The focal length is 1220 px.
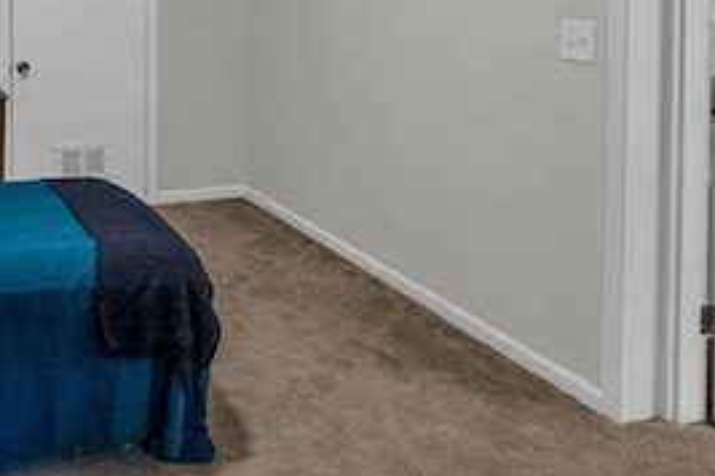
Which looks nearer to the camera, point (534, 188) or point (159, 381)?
point (159, 381)

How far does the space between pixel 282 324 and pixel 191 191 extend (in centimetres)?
240

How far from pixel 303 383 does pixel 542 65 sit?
1.29 meters

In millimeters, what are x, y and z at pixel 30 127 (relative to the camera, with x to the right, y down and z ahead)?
(-1736, -590, 6417)

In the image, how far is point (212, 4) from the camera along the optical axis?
6.74m

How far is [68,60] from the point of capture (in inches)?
254

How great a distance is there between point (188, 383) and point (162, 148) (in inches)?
142

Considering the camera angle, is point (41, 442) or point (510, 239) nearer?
point (41, 442)

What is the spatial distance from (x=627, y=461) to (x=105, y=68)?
4070mm

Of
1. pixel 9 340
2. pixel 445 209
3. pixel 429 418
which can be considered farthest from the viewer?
pixel 445 209

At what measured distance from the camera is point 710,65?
368cm

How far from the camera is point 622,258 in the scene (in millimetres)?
3627

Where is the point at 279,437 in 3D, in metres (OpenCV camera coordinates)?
(-0.23, 0.58, 3.54)

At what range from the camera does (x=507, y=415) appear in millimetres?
3744

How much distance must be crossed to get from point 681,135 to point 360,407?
4.13ft

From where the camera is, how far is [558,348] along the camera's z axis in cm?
399

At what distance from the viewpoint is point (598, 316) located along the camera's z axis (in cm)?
376

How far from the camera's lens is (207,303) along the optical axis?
3327mm

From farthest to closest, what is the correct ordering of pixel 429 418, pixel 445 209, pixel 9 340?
pixel 445 209 > pixel 429 418 > pixel 9 340

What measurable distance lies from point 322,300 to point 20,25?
249 centimetres

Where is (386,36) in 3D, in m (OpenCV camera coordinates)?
(0.12, -0.84, 5.09)

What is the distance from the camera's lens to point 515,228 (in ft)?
13.8

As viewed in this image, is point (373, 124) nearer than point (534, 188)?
No
